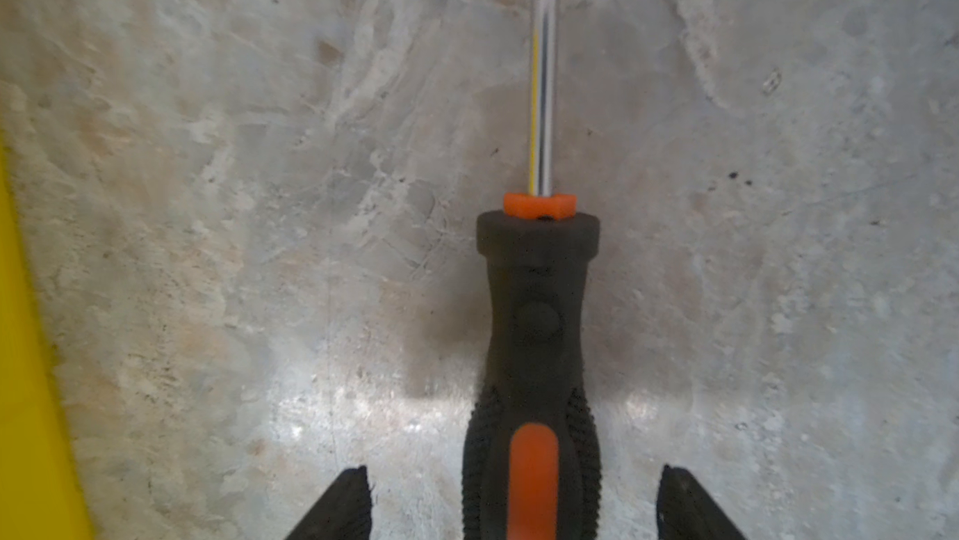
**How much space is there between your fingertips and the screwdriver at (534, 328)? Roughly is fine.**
3 centimeters in a straight line.

